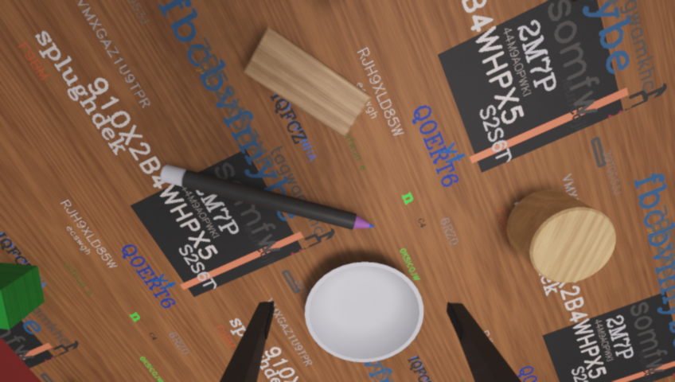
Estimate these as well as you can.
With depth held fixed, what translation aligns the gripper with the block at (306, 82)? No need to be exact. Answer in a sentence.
Move the gripper 1 in to the left and 3 in up.
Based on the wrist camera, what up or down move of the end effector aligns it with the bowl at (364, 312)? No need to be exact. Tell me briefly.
Move 4 in down.
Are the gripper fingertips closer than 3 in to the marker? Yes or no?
No
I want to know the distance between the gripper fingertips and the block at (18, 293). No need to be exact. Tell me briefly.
Around 11 in, I'd say.
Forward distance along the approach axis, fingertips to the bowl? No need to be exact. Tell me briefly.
About 5 in along the axis.
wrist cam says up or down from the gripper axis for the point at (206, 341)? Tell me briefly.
Go down to aim at the point at (206, 341).
